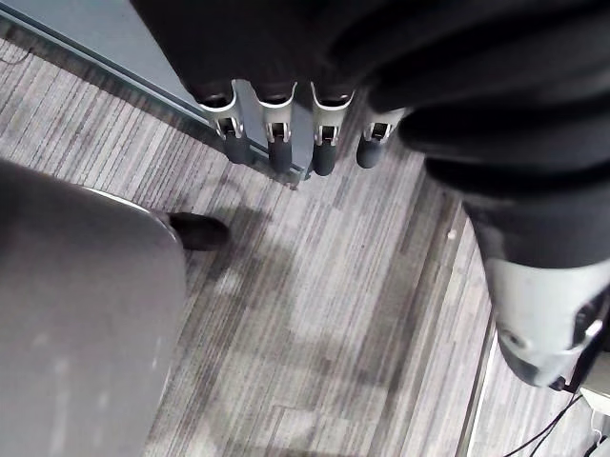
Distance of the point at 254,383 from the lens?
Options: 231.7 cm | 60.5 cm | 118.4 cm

60.5 cm

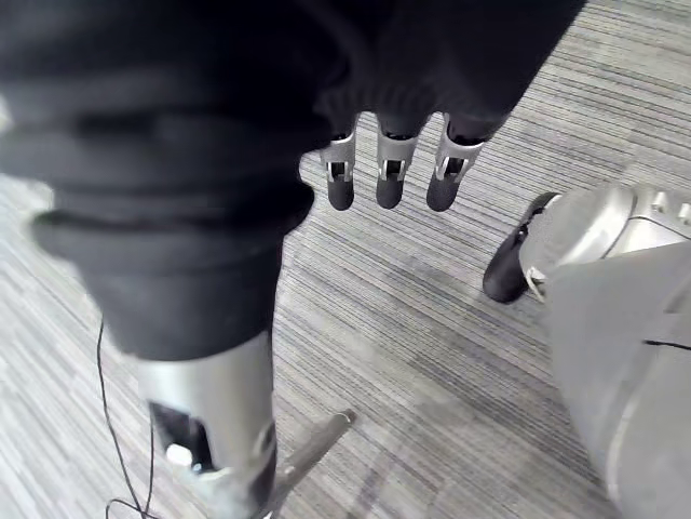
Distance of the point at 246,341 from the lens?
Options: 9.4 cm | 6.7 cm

6.7 cm

